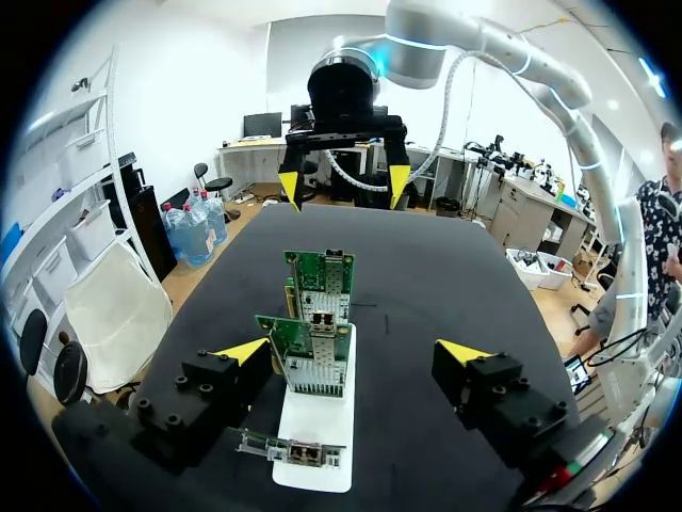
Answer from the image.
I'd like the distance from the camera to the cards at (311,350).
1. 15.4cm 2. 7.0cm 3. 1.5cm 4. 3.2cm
1
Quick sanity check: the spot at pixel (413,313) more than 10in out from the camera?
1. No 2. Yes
2
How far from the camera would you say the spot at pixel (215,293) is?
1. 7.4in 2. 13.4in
2
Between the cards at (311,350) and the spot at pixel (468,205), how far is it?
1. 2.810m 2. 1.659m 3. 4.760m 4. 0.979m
1
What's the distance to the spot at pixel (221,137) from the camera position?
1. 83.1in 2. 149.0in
1
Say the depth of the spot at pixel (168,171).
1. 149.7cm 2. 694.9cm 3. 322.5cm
1
